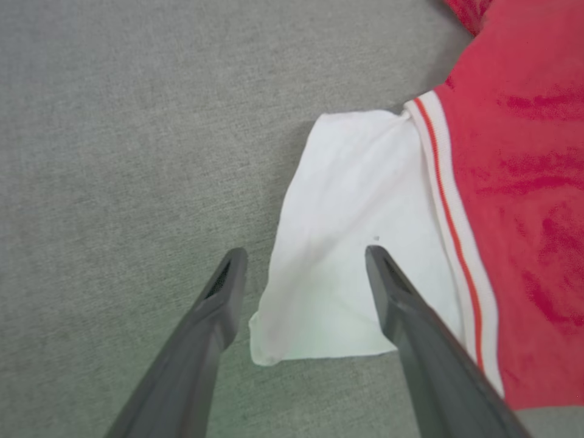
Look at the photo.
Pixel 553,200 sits 165 mm from the camera.
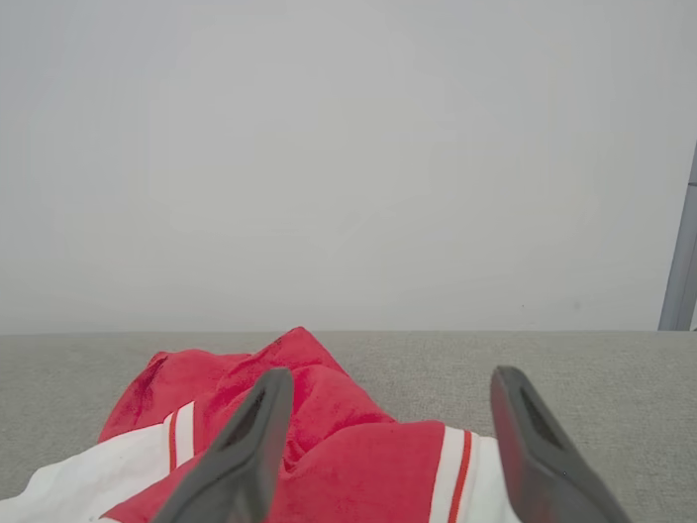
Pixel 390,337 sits 437 mm from the camera.
